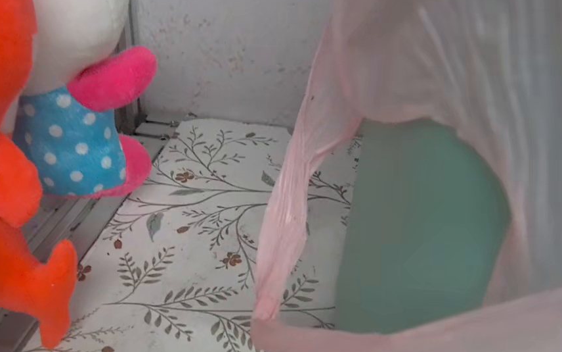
Prompt: is the pink bin liner seen at <538, 70> more distant from the lens than the spot at pixel <143, 329>
Response: No

Prompt: Report the depth value at the spot at pixel <1, 83>. A rough figure will do.
Response: ~6 in

Prompt: Tell me if the spot at pixel <404, 132> is nearer to the camera than 9.2 in.
Response: Yes

Prompt: Which is nearer to us in this shot, the spot at pixel <502, 227> or the spot at pixel <48, 108>?
Response: The spot at pixel <502, 227>

Prompt: please estimate depth for the spot at pixel <316, 97>
A rough figure will do.
Response: ~6 in

Prompt: does the camera sit more than 20 in from the spot at pixel <188, 338>
Response: No

Prompt: how far is it the spot at pixel <316, 97> to the spot at pixel <1, 83>
A rough figure will do.
Response: ~5 in

